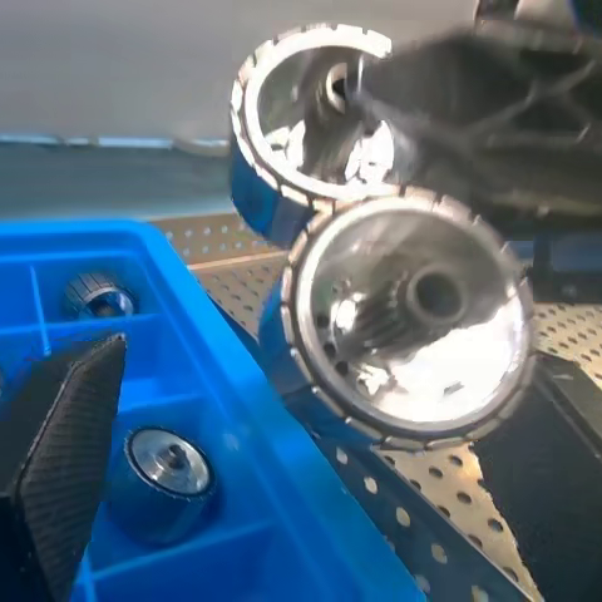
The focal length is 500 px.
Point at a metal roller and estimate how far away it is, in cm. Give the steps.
Pixel: (398, 329)
Edges: (396, 190), (396, 445)
Apparent size = 445 - 190 = 255 px
Physical size ≈ 3.6 cm
Distance = focal length * physical size / apparent size = 500 * 3.6 / 255 = 7.1 cm
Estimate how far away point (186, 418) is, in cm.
18.5
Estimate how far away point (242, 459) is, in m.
0.161
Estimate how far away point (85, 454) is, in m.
0.079
